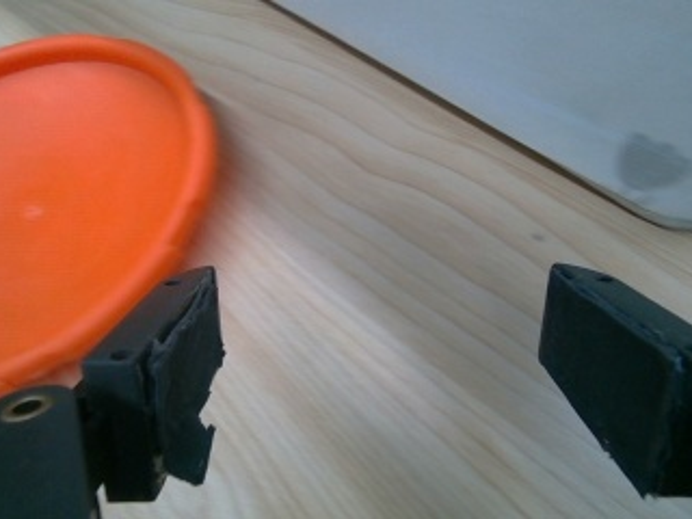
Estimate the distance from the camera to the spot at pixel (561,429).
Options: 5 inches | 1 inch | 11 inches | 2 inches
5 inches
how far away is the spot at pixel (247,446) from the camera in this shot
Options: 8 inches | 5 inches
5 inches
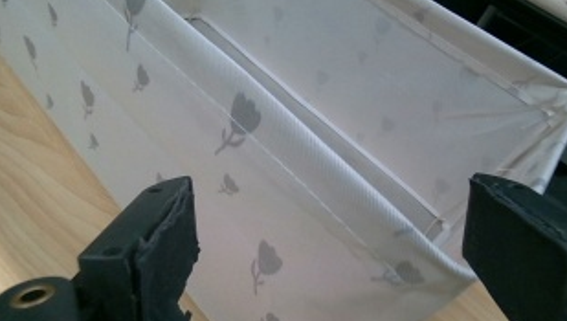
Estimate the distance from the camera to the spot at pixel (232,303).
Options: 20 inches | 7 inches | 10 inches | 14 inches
10 inches
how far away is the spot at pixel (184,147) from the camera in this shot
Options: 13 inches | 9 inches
9 inches
